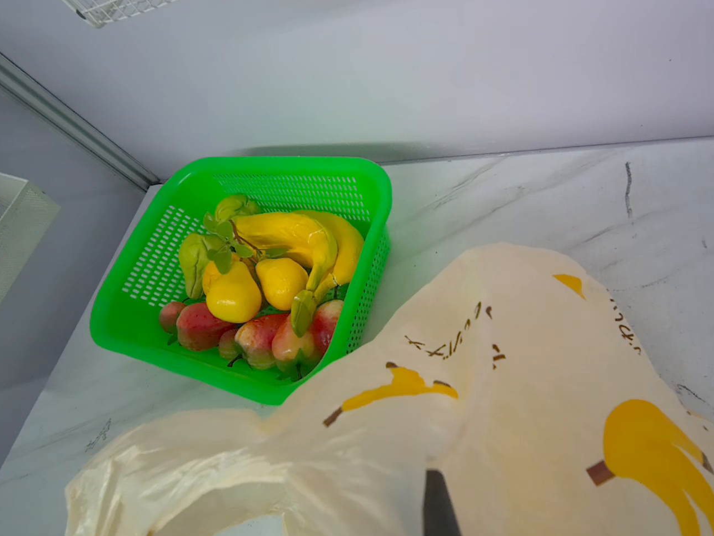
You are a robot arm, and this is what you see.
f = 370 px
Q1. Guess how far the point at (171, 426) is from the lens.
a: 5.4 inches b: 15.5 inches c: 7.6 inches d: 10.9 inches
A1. a

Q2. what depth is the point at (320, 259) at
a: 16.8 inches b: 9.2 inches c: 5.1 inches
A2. a

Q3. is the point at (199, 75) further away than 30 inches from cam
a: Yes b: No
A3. b

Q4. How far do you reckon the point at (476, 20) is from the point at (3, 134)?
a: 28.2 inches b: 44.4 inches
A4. a

